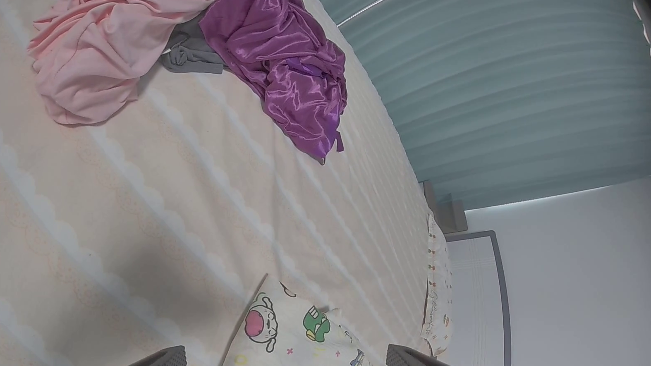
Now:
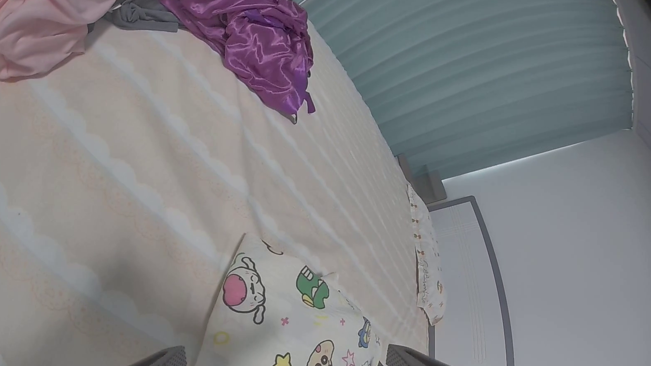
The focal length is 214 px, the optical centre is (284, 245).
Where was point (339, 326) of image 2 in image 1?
[334, 356]
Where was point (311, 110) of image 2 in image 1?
[340, 149]
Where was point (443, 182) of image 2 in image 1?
[466, 213]
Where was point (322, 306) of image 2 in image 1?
[322, 340]
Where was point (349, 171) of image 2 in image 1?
[369, 207]
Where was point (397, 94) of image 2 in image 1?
[429, 122]
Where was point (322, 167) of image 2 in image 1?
[343, 207]
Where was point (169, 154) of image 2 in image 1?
[211, 205]
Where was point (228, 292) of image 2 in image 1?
[249, 325]
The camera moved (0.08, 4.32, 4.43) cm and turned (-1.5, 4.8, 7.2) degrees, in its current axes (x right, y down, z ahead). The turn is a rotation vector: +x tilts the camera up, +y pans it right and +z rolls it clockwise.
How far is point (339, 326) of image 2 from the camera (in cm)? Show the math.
In image 1: (334, 356)
Lens distortion: too large to triangulate
Depth ≈ 21.8 cm
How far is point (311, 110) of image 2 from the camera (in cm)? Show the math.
In image 1: (340, 149)
Lens distortion: too large to triangulate
Depth ≈ 38.9 cm
